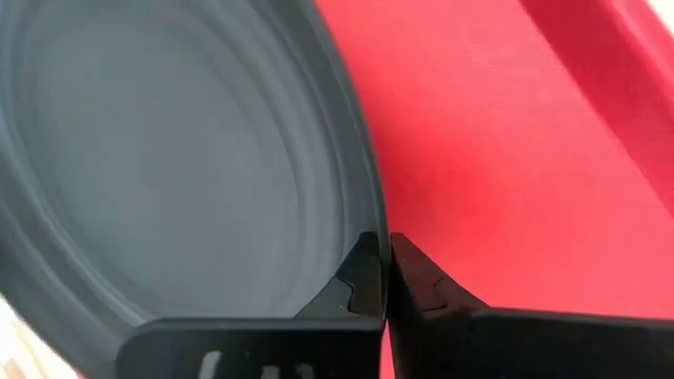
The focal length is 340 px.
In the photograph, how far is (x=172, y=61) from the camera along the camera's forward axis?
0.130m

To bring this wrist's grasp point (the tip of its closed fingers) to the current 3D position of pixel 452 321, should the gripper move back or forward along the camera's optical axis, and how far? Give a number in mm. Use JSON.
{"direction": "back", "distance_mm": 57}

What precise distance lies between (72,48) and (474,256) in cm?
18.7

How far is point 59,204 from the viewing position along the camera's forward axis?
166 mm

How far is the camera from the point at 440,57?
12.8 cm

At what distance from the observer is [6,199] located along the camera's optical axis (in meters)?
0.164

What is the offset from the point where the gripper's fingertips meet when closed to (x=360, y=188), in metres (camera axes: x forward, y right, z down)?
(0.007, -0.003, -0.020)

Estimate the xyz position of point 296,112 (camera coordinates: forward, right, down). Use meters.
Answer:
(0.120, -0.015, -0.028)

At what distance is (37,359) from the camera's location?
22.9cm

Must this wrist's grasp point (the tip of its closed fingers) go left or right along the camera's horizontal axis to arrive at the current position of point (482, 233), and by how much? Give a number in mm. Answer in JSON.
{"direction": "right", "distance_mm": 47}

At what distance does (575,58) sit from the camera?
0.113m

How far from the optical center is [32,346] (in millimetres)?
228

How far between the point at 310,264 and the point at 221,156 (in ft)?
0.179

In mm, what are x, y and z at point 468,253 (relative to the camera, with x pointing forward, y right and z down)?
(138, 52, 25)

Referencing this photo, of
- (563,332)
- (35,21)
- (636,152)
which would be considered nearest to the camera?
(563,332)

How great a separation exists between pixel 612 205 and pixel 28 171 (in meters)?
0.253

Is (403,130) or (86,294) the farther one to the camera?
(86,294)

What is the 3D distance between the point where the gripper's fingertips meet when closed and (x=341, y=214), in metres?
0.019

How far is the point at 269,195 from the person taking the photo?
132mm

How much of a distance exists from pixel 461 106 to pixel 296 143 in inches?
2.51

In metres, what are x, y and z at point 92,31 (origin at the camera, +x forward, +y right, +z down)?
(0.137, -0.099, -0.065)

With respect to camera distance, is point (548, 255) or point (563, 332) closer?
point (563, 332)

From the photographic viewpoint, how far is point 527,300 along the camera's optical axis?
0.442 ft

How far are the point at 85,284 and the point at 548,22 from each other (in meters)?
0.229

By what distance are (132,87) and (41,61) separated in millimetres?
48

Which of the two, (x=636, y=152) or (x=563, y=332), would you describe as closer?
(x=563, y=332)

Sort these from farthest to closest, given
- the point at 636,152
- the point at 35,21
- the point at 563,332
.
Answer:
the point at 35,21 > the point at 636,152 > the point at 563,332
